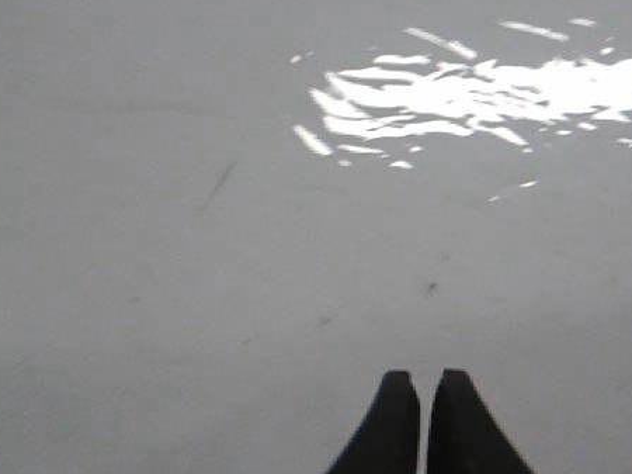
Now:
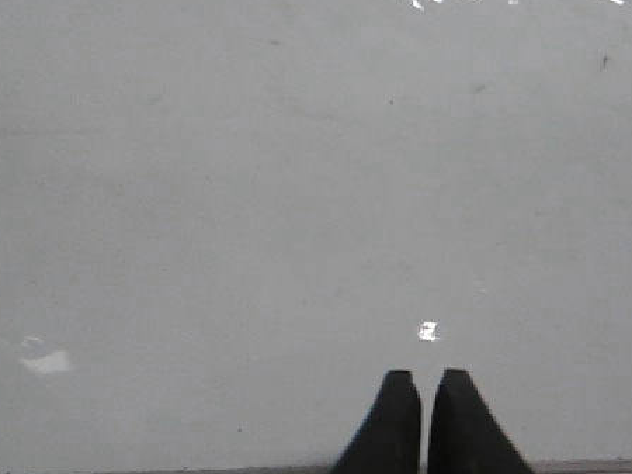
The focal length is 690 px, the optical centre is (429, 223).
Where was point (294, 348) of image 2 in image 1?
out of view
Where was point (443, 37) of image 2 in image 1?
[284, 285]
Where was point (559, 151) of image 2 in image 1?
hidden
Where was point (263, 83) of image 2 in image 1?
[114, 346]
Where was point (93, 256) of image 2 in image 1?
out of view
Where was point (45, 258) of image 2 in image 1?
out of view
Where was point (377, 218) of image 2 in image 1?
[228, 465]
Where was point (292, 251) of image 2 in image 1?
out of view
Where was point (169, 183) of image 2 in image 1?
[19, 456]
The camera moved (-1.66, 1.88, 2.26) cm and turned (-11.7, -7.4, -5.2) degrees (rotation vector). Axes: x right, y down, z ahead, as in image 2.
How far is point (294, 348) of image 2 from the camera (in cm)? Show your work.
Same point in image 1: out of view, so can't triangulate
Depth by eye ≈ 14.4 cm
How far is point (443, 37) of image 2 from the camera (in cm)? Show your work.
Same point in image 1: (284, 285)
Lens distortion: small
Without the rotation = (284, 285) rotated by (11.7, 7.4, 5.2) degrees = (376, 135)
Shift in y = 135 - 37 = 98 px
Pixels from centre = 135 - 223 = -88 px
Depth = (focal length * move down - pixels from centre * move ahead) / shift = (690 * 1.88 - (-88) * 2.26) / 98 = (1297.2 - (-198.88)) / 98 = 1496.08 / 98 = 15.3 cm
